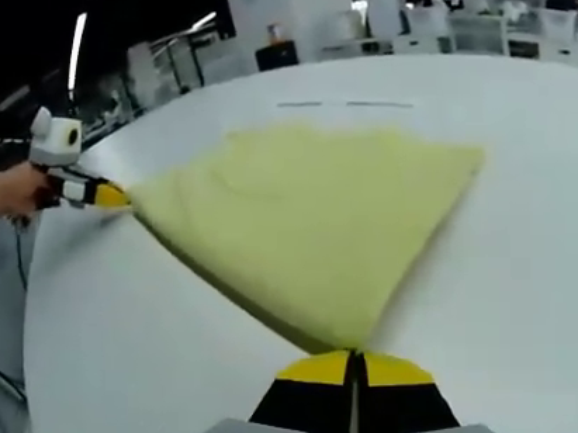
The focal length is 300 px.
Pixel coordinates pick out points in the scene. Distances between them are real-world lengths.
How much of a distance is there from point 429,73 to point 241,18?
10.054ft

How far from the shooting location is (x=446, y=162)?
208mm

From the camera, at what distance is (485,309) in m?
0.11

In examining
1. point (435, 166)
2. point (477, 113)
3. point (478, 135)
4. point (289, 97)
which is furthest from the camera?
point (289, 97)

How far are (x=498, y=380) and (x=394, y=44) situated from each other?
2.42m

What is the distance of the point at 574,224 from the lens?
0.400ft

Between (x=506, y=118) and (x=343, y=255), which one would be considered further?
(x=506, y=118)

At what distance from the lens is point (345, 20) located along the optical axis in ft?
7.03

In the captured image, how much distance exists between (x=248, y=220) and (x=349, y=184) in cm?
7.9

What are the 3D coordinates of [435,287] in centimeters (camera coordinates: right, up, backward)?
(7.1, -3.6, -13.2)

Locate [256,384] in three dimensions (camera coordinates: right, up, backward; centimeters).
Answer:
(-1.7, -7.5, -11.9)

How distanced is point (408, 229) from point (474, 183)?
0.08 m

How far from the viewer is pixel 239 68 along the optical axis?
304.5 centimetres

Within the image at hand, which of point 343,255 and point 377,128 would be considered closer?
point 343,255

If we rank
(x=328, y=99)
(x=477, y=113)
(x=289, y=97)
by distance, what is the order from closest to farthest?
(x=477, y=113) → (x=328, y=99) → (x=289, y=97)

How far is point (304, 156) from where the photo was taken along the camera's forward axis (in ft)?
0.94

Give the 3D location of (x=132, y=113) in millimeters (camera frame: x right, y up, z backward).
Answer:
(-2904, 1801, -4660)

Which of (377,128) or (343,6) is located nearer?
(377,128)

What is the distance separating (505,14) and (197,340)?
604.3 centimetres

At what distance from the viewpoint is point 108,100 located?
4.34 meters

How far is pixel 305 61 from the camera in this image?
2.57 m

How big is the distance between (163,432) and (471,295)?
6.44 inches

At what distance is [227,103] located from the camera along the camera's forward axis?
0.81 meters
